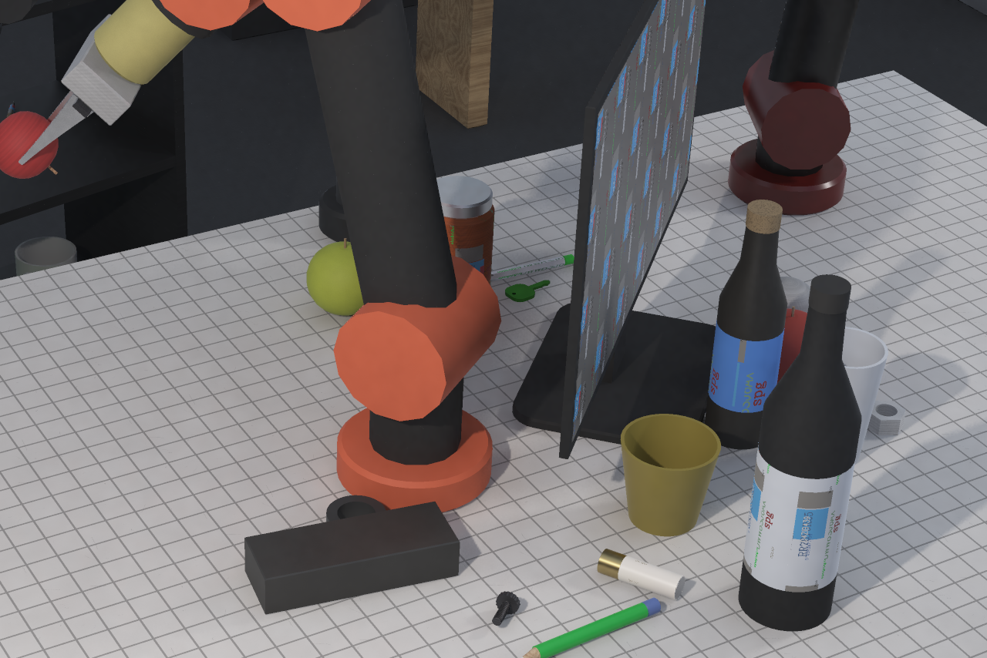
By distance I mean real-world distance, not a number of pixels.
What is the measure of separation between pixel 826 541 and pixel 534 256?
63.0cm

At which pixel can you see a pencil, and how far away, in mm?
(532,267), 2258 mm

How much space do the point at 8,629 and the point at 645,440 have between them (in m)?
0.554

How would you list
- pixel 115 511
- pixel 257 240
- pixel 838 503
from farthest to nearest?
pixel 257 240, pixel 115 511, pixel 838 503

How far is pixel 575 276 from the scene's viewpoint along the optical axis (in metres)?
1.755

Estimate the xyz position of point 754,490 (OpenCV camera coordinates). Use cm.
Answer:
(20.6, 12.7, 176.2)

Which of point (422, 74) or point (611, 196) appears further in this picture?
point (422, 74)

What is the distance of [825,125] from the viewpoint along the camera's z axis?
2348 millimetres

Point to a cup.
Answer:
(667, 471)

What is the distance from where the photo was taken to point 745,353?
1958mm

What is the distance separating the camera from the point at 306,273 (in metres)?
2.165

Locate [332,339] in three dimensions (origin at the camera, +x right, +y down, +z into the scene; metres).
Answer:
(-0.154, 0.010, 2.137)

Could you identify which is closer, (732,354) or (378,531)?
(378,531)

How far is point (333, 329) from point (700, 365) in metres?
0.353

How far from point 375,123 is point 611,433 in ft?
1.336

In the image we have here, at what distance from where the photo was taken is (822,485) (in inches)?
67.73

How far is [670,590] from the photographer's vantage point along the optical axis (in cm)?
181.1

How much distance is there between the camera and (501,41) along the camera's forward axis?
458.5cm

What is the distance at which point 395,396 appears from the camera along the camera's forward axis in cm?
185.2
